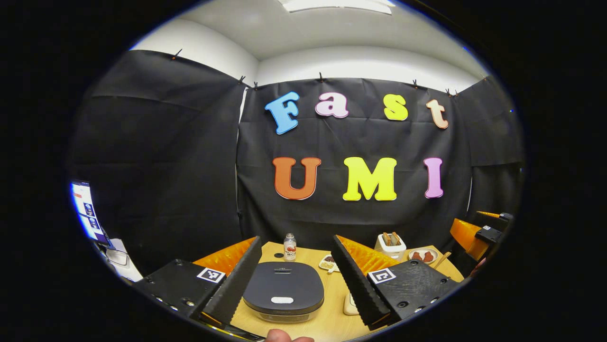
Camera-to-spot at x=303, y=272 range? The distance between the lens and the spot at x=303, y=272 is 15.1 inches.
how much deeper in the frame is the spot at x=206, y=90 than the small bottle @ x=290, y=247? Measured from the camera, the spot at x=206, y=90 sits behind the small bottle @ x=290, y=247 by 5.1 inches.
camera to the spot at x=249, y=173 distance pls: Along the camera's viewing axis, the spot at x=249, y=173 is 40.0 inches out.
